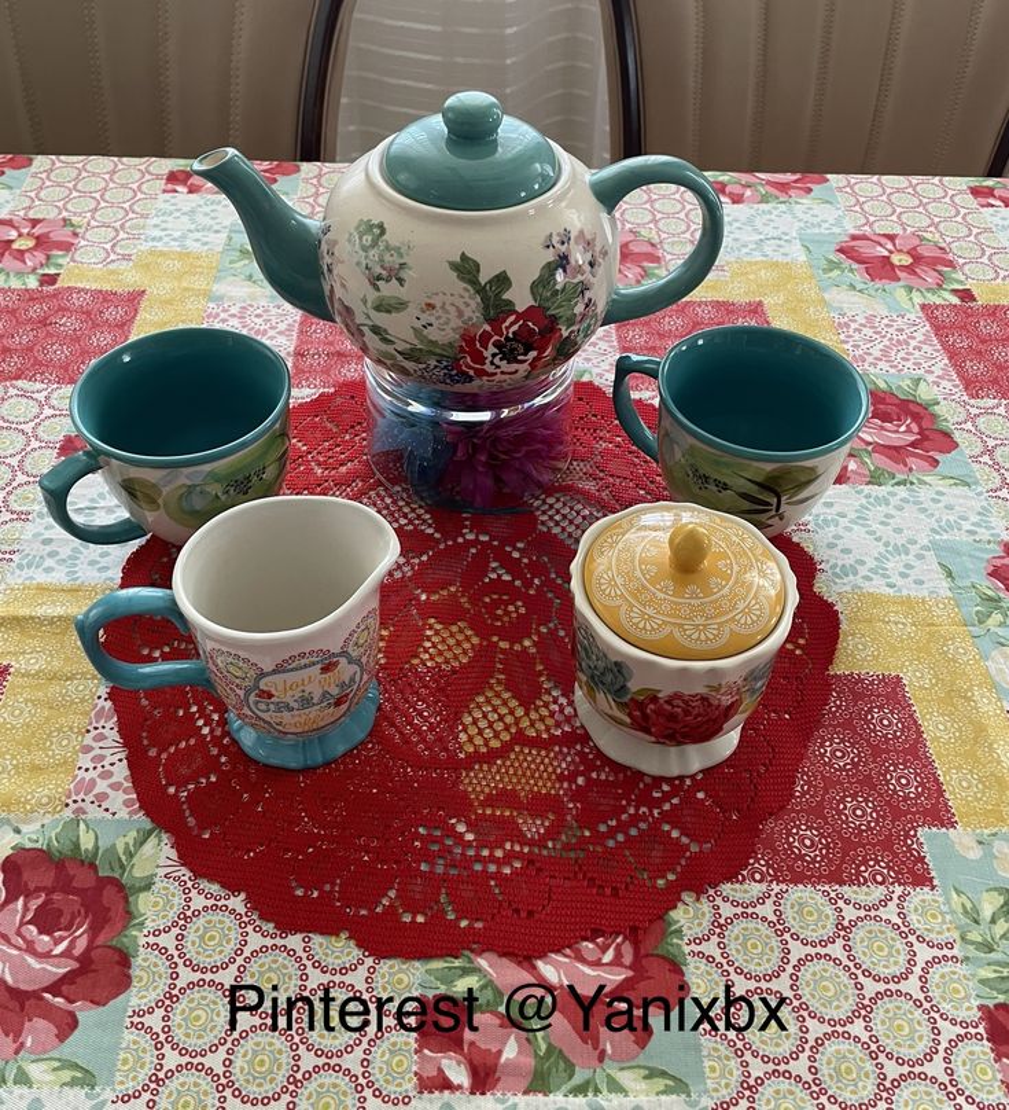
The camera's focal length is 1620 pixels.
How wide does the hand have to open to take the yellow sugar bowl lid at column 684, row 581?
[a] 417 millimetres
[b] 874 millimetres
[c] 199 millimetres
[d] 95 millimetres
[d] 95 millimetres

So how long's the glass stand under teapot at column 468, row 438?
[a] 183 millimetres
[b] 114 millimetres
[b] 114 millimetres

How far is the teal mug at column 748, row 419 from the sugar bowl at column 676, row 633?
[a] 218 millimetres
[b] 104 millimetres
[a] 218 millimetres

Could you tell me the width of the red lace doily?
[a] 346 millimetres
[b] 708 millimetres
[a] 346 millimetres

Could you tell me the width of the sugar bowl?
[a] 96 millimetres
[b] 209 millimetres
[a] 96 millimetres

